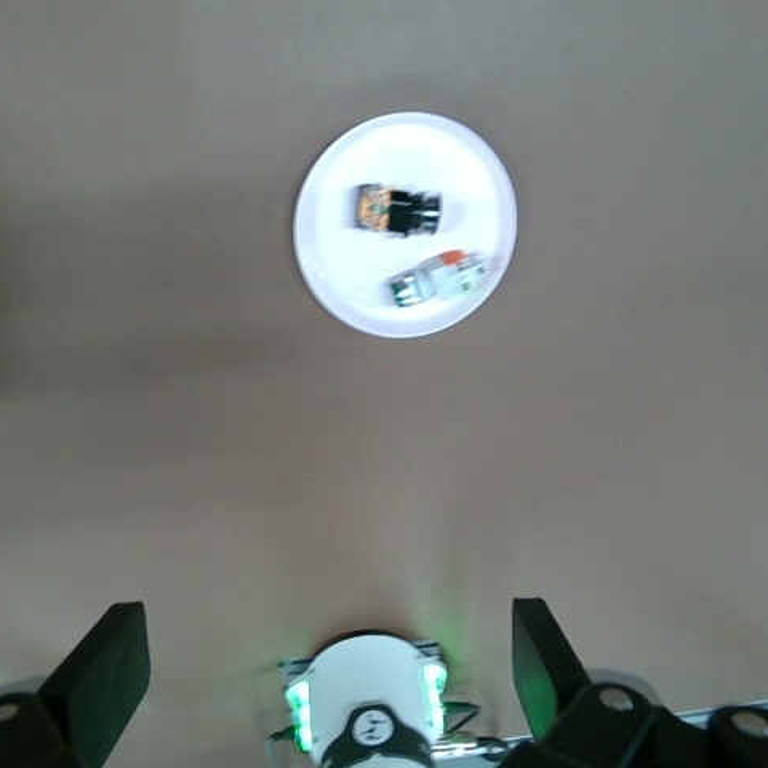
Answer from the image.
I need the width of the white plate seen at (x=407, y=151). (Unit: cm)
18.6
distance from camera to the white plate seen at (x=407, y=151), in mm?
496
